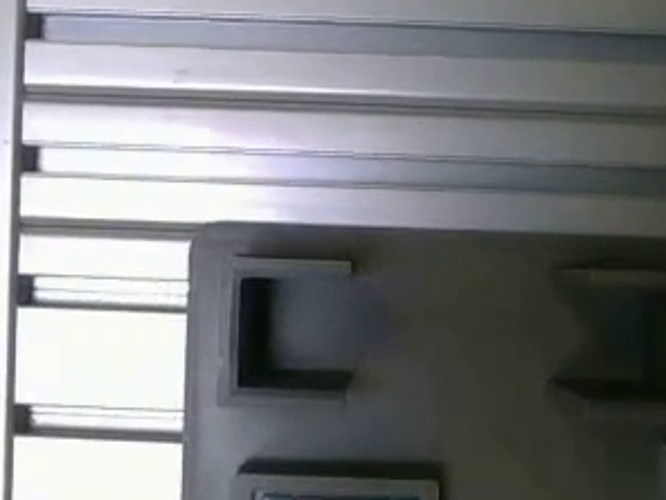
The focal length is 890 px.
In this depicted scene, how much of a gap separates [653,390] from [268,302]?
110mm

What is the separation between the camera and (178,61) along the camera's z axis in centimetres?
26.8

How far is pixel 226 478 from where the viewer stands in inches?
10.25

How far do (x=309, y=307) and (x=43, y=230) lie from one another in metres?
0.084

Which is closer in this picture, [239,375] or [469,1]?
[239,375]

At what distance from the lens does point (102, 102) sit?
0.880ft

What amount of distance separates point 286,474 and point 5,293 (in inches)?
3.98

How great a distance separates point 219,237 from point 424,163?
0.065 metres

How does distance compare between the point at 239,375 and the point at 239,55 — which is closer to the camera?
the point at 239,375

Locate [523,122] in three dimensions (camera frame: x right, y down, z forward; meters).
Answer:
(0.057, -0.038, 0.269)

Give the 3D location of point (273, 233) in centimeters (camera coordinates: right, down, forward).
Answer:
(-1.8, -0.5, 26.5)

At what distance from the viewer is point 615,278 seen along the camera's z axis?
0.225m

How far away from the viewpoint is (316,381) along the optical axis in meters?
0.248

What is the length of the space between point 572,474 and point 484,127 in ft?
0.349

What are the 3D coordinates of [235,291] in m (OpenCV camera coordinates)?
(-0.025, 0.011, 0.224)

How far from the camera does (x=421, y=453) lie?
26.1 cm

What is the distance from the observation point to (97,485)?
0.269 meters

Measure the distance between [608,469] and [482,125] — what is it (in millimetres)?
109

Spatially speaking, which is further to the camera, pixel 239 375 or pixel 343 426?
pixel 343 426

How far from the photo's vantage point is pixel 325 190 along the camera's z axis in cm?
26.7

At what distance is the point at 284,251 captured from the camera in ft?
0.860
